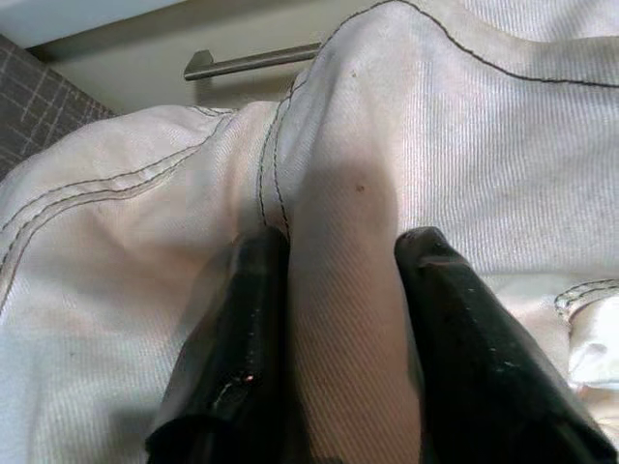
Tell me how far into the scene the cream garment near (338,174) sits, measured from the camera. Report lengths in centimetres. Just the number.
7.7
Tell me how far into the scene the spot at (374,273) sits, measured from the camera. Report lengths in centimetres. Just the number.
6.6
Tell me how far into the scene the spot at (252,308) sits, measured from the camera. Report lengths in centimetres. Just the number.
6.2
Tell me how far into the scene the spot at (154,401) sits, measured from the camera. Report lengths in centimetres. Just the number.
7.7
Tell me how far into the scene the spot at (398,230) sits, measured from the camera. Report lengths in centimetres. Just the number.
9.1
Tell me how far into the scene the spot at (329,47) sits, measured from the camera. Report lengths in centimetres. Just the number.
10.2
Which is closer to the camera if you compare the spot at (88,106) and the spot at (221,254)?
spot at (221,254)
